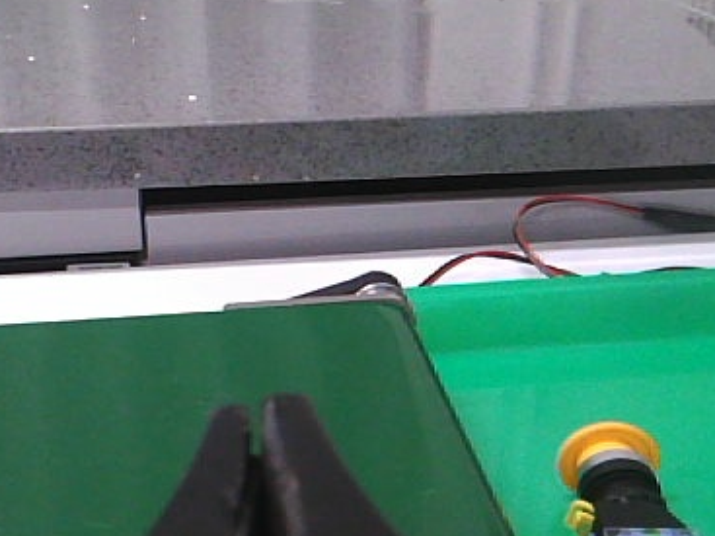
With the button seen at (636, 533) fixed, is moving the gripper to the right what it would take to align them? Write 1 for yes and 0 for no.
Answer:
1
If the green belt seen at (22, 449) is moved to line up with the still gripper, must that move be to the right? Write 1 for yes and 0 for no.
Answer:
1
